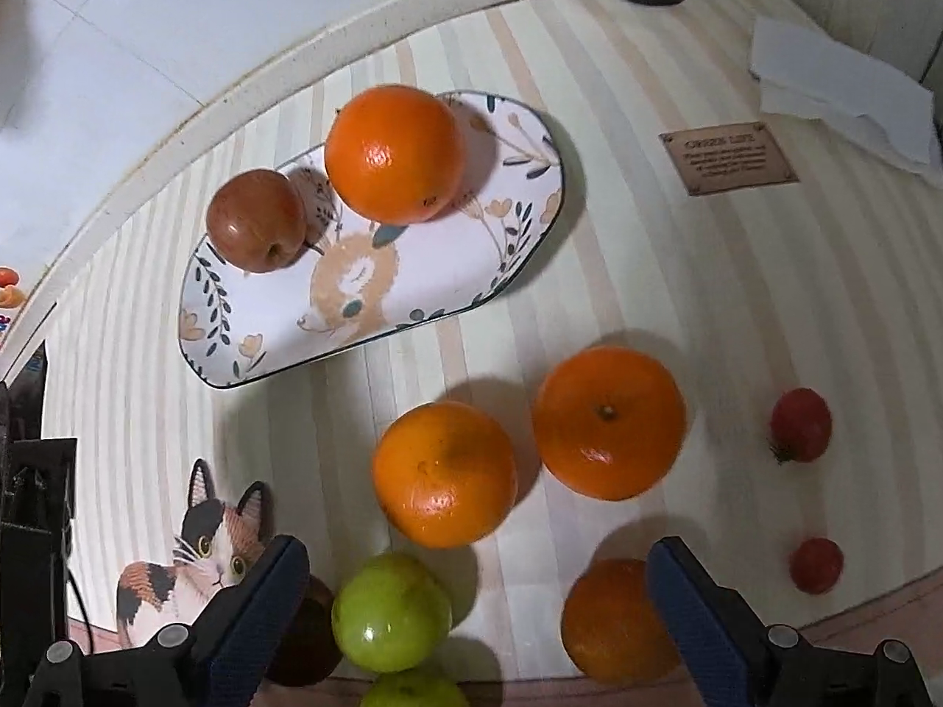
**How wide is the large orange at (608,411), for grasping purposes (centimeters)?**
6.0

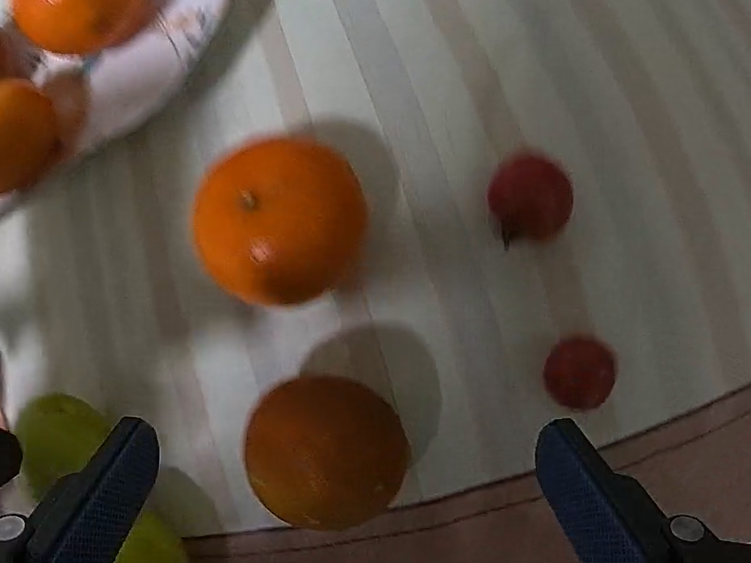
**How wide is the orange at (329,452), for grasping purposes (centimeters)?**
5.4

